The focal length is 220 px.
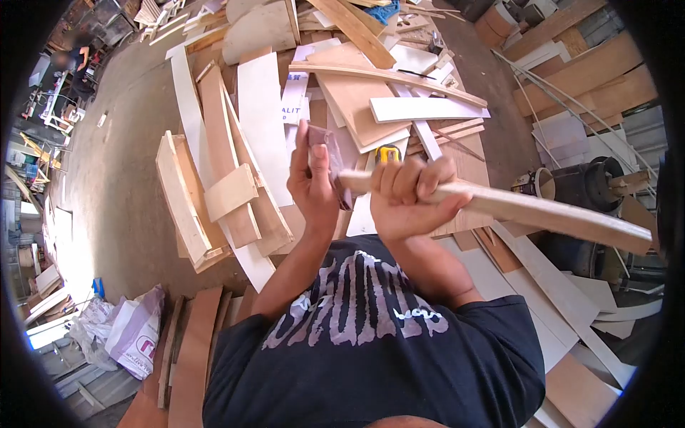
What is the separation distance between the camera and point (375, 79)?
2.126 ft

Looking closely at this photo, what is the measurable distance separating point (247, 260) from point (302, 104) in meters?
0.52

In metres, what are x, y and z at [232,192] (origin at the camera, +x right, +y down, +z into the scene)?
(-0.301, -0.039, 0.558)

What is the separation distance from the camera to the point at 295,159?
0.31 meters

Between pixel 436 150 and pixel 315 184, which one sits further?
pixel 436 150

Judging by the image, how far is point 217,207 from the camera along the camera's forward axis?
57.9cm

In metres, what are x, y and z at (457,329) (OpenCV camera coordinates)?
(0.138, 0.145, 0.200)

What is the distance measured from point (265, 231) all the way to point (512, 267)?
1.44 m

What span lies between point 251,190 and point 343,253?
0.29 meters

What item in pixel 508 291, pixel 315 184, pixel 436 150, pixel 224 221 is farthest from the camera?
pixel 508 291

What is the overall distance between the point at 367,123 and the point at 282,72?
335mm

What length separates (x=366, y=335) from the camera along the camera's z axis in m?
0.23

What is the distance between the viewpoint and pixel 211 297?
1.20 meters

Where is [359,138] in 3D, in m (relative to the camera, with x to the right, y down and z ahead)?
(0.059, -0.204, 0.641)

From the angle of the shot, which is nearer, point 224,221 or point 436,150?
point 224,221

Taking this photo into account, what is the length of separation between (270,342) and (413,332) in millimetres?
181

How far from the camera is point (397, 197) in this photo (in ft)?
0.73

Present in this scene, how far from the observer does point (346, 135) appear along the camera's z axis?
68.5 cm

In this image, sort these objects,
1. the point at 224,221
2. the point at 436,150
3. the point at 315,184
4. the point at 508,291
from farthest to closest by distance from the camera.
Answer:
the point at 508,291 > the point at 436,150 > the point at 224,221 > the point at 315,184

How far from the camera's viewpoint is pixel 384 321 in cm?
23.8

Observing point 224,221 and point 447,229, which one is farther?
point 447,229

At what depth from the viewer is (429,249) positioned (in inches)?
11.71

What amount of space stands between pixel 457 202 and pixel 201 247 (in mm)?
635
